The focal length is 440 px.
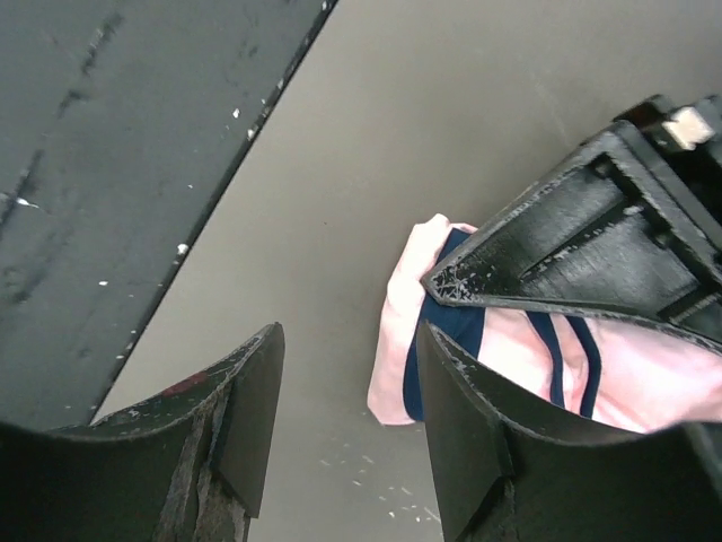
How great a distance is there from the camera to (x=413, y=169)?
186 mm

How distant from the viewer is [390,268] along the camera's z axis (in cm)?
19.2

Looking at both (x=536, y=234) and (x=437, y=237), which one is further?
(x=437, y=237)

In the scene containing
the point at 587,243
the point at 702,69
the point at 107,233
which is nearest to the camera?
the point at 587,243

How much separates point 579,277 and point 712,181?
49mm

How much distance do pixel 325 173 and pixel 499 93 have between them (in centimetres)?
8.1

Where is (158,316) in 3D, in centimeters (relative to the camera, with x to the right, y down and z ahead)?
(-8.3, 1.7, 18.0)

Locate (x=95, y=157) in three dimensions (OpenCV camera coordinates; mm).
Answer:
(-99, -44, 163)

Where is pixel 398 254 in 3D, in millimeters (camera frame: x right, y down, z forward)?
(16, -9, 192)

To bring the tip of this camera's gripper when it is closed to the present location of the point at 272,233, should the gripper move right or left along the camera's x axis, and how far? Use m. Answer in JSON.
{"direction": "left", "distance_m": 0.033}

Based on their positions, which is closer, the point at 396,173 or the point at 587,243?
the point at 587,243

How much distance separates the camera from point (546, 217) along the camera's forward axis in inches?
6.02

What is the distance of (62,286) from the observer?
6.70 inches

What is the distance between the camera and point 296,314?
0.621 ft

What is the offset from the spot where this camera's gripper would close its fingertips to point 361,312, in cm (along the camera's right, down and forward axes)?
(0.4, -0.4, 4.4)

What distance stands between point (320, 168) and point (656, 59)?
15.7 centimetres

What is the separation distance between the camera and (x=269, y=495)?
0.201m

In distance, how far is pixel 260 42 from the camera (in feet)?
0.548

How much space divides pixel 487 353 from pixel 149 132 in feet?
0.528

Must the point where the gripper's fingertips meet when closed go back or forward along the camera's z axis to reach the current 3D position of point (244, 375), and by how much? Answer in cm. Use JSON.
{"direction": "back", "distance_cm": 5.2}

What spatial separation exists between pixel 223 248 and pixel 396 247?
7.2 cm

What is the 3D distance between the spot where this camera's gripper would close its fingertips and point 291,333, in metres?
0.049

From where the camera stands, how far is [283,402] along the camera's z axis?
195mm

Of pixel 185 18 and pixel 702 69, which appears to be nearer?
pixel 185 18

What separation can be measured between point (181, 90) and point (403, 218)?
0.327ft

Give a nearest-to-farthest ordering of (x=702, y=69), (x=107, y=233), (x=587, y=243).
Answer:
1. (x=587, y=243)
2. (x=107, y=233)
3. (x=702, y=69)

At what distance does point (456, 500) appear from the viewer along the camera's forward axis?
0.308 feet
